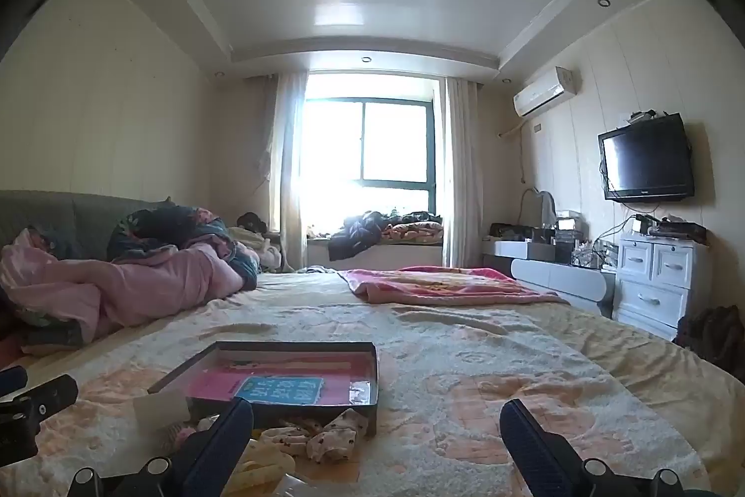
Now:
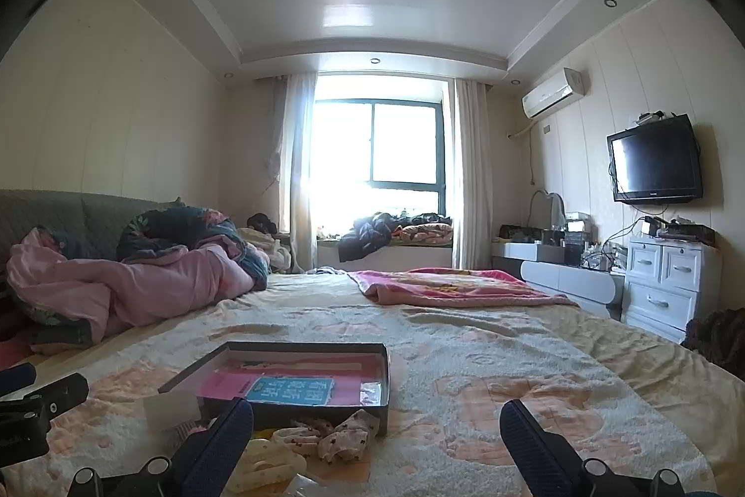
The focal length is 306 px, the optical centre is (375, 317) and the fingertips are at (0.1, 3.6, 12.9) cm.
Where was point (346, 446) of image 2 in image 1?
[334, 445]
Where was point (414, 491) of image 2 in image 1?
[403, 491]
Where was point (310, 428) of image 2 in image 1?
[299, 427]
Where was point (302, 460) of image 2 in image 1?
[291, 460]
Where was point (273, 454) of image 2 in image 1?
[261, 454]
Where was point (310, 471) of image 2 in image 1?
[298, 471]
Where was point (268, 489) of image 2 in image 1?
[257, 490]
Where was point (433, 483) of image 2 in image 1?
[423, 482]
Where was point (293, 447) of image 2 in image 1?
[281, 446]
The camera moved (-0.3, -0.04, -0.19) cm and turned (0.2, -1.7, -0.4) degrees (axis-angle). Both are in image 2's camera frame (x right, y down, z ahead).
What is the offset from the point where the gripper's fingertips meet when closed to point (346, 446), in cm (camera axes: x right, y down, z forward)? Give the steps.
Same point in image 1: (334, 445)
Lens distortion: small
Corrected for the turn = (334, 445) rotated by (-0.2, 1.7, 0.4) degrees = (342, 446)
Parallax in x = 342 - 346 = -4 px, too small to triangulate
Estimated depth ~ 24.2 cm
Right of the camera ~ -2.5 cm
Down from the camera ~ 10.9 cm
From the fingertips = (right, down, depth) - fingertips = (-2.5, 10.9, 24.2) - (0.1, 3.6, 12.9) = (-2.6, 7.3, 11.3) cm
Is that point where the fingertips would close? no
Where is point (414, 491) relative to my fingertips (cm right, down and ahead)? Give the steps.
Same point in image 1: (403, 491)
Lens distortion: too large to triangulate
Estimated depth ~ 22.5 cm
Right of the camera ~ 3.2 cm
Down from the camera ~ 14.6 cm
From the fingertips = (right, down, depth) - fingertips = (3.2, 14.6, 22.5) - (0.1, 3.6, 12.9) = (3.1, 11.0, 9.6) cm
Is that point where the fingertips would close? no
